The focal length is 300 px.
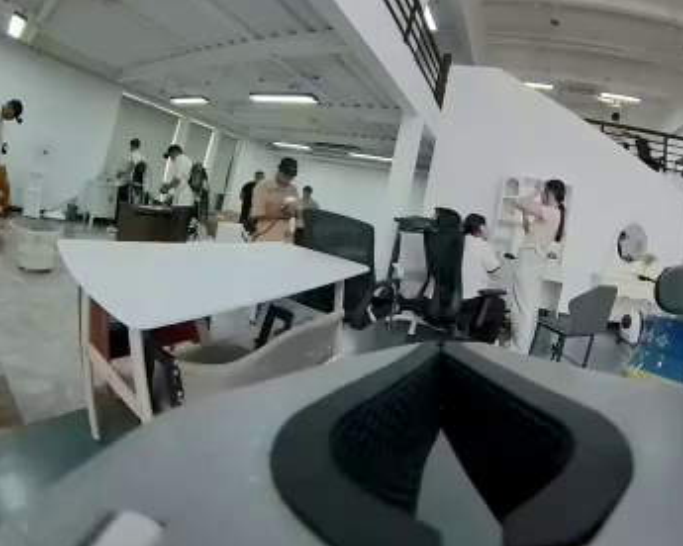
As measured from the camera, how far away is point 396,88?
2735 mm

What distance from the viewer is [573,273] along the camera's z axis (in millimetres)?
3261

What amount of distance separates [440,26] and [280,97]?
4.134 m

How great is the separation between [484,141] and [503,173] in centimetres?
59.7

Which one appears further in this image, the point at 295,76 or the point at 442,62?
the point at 442,62

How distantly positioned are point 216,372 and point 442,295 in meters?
1.718

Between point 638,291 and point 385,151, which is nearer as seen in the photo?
point 638,291

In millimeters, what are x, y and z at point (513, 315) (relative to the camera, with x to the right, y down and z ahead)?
(1429, 429, 2319)

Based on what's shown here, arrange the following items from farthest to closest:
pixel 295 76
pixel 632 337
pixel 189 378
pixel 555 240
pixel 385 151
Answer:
pixel 385 151 → pixel 295 76 → pixel 632 337 → pixel 555 240 → pixel 189 378

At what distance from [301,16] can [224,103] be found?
146.90 inches

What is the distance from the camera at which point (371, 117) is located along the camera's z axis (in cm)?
424.4

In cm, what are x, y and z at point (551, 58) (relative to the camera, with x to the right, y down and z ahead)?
(508.6, -536.6, 497.0)

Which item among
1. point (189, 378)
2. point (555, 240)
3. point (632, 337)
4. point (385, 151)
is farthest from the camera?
point (385, 151)

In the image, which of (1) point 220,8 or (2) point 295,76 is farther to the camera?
(2) point 295,76

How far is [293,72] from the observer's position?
3.417 m

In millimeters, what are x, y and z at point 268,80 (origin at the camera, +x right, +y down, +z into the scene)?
(-1248, -2745, 3970)

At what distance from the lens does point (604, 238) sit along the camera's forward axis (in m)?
3.011

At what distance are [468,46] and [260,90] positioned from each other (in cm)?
429.4

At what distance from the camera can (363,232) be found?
1564 millimetres

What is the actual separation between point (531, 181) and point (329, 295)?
10.850 feet

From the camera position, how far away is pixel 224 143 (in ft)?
20.217

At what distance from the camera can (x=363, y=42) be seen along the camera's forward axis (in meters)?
2.006

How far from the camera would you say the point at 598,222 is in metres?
3.025
